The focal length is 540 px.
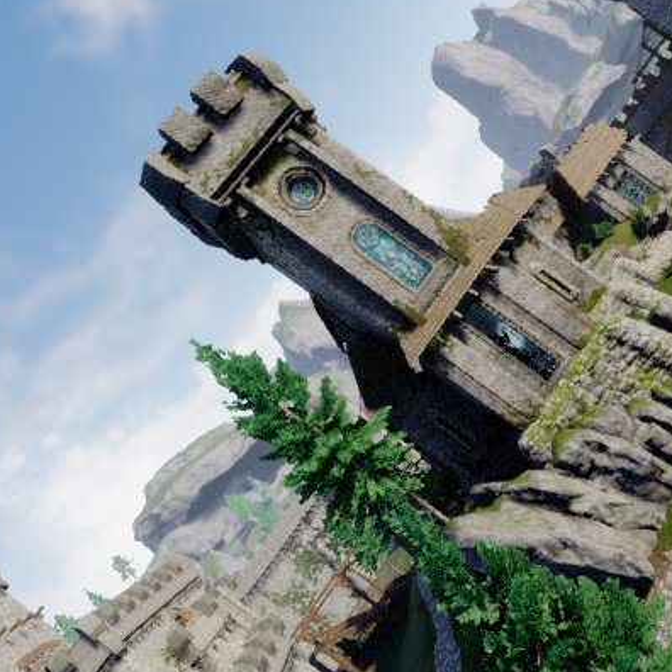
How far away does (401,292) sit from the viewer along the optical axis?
2375 centimetres

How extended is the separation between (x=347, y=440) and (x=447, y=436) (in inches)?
222

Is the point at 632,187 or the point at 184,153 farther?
the point at 632,187

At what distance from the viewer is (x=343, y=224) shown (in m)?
24.4

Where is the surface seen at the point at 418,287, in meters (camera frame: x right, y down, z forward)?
(3.72, -2.15, 23.76)

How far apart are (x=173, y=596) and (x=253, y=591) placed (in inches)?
960

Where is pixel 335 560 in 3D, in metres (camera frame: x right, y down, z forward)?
(0.29, 32.91, 80.73)

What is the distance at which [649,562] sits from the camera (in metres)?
17.9

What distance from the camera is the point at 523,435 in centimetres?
2237

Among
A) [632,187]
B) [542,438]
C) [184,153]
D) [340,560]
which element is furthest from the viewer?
[340,560]

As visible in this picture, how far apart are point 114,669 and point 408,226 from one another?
1803 inches

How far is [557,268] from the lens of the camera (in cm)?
2625

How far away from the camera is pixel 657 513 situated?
60.6ft

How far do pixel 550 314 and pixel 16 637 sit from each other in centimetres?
6355

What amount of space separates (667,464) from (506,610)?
12291 mm

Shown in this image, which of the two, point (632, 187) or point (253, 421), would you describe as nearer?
point (253, 421)

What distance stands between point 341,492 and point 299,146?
1523cm

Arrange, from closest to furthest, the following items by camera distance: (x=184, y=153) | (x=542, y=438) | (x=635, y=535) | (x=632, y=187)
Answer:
(x=635, y=535)
(x=542, y=438)
(x=184, y=153)
(x=632, y=187)

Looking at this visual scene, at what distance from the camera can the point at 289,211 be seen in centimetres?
2461

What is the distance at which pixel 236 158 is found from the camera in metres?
24.7

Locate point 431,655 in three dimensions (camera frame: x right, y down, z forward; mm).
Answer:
(6891, 22572, 37883)

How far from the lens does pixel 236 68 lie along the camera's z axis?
83.2 ft

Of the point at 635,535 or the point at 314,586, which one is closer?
the point at 635,535
